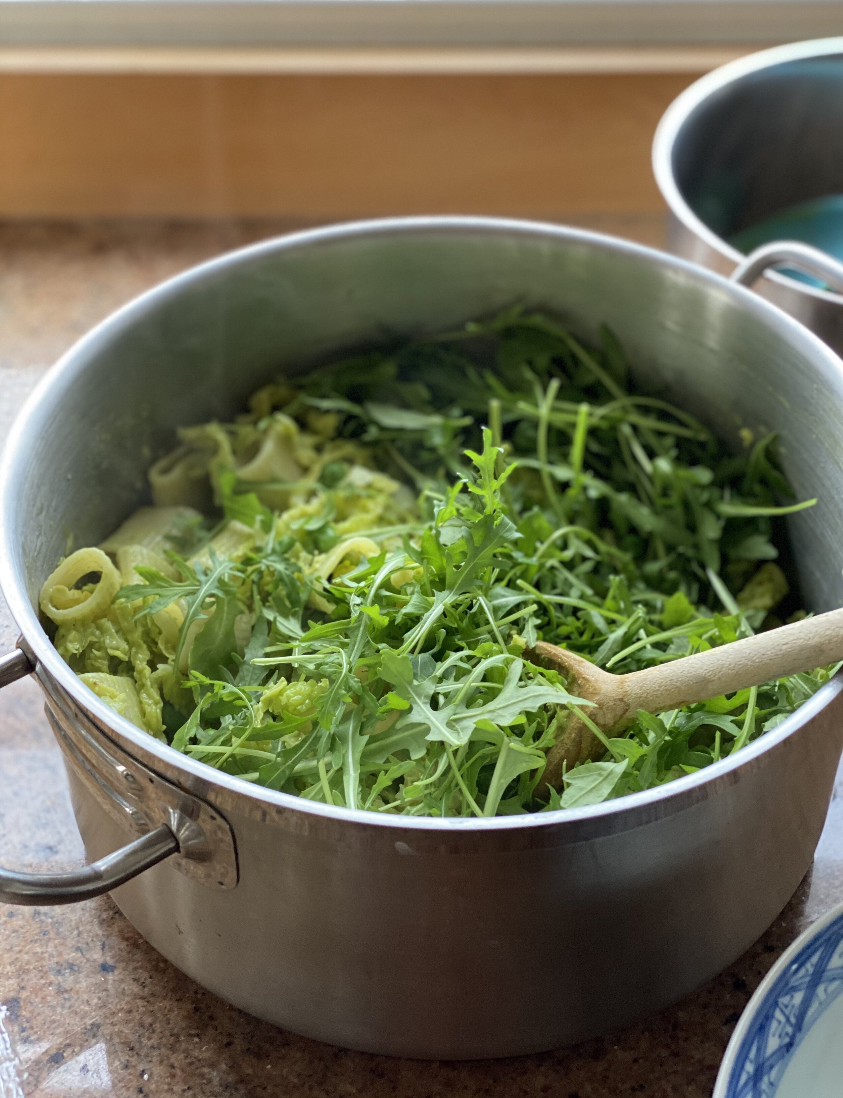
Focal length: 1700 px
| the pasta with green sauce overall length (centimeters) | 22.2 |
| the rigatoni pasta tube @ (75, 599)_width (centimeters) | 2.4 |
